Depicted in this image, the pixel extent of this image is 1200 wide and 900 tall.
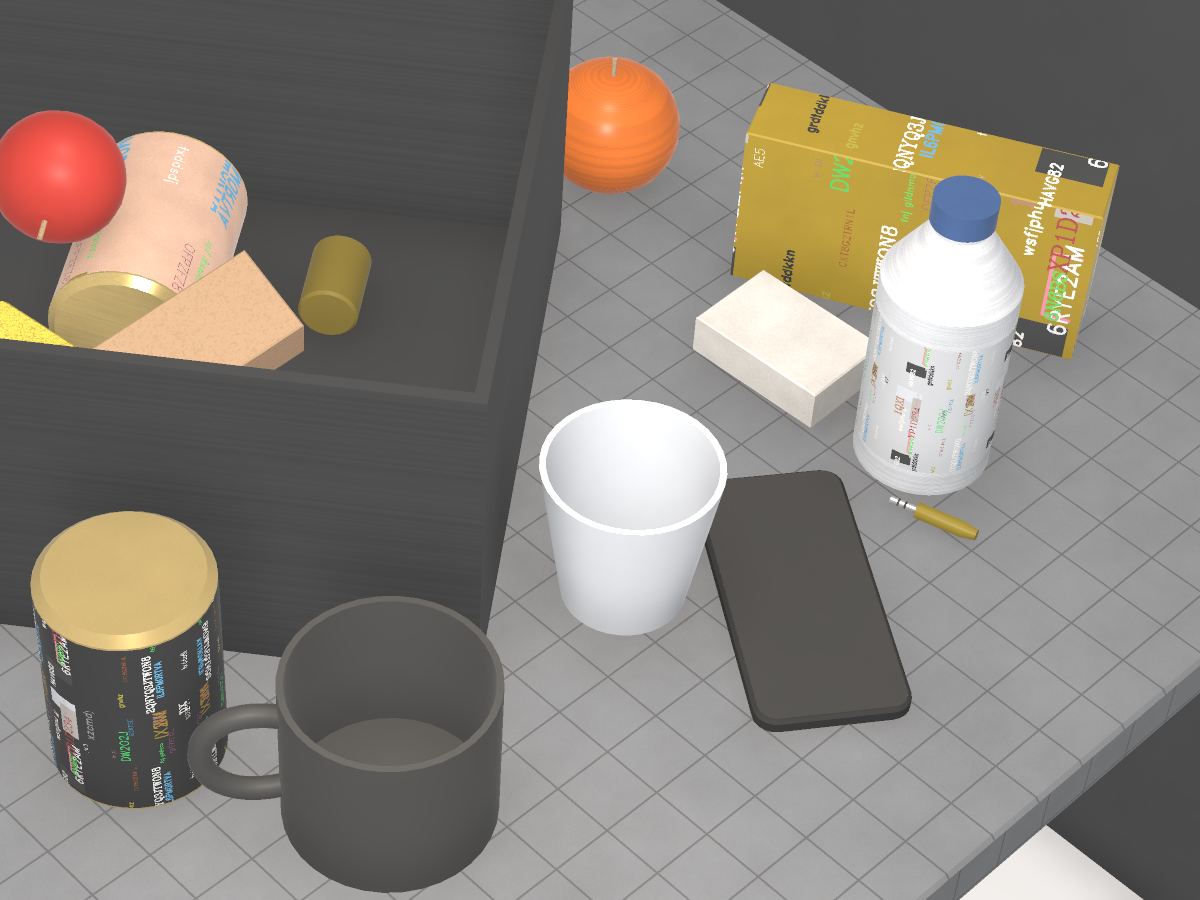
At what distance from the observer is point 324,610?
1.250 meters

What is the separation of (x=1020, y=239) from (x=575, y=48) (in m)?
0.313

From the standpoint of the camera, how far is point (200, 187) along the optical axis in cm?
138.4

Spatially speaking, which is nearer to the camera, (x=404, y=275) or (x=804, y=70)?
(x=404, y=275)

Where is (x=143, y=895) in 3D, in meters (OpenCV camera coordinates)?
(-0.185, 0.181, 1.184)

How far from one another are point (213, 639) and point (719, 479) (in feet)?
0.760

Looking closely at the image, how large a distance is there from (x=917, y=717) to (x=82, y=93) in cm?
52.2

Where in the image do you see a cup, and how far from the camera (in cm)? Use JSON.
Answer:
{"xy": [629, 490], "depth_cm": 131.3}

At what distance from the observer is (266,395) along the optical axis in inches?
45.71

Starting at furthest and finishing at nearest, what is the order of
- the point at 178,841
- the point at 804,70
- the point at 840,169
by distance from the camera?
the point at 804,70 → the point at 840,169 → the point at 178,841

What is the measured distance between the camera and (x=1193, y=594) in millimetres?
1330

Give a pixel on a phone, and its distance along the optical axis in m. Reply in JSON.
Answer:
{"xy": [803, 605], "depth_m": 1.302}

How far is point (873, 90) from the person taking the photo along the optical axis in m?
1.843

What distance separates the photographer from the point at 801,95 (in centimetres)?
142.0

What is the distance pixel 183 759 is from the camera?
1198mm

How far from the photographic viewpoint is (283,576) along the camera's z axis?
1238 mm

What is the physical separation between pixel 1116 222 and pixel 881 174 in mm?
392

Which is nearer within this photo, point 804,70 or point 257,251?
point 257,251

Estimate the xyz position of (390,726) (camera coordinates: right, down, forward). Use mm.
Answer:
(-90, 118, 1247)
